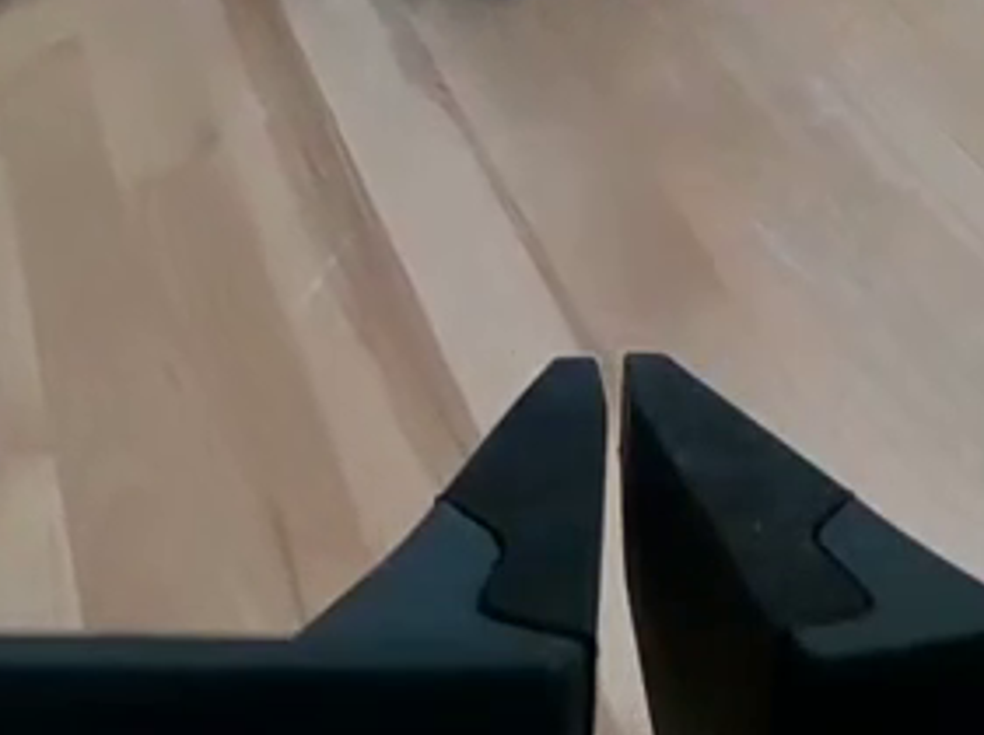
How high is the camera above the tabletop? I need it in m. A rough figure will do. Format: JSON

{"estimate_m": 0.33}

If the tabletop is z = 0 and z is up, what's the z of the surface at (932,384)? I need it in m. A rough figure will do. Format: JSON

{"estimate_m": 0.00}

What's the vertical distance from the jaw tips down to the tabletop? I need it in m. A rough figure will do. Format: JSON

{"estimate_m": 0.23}

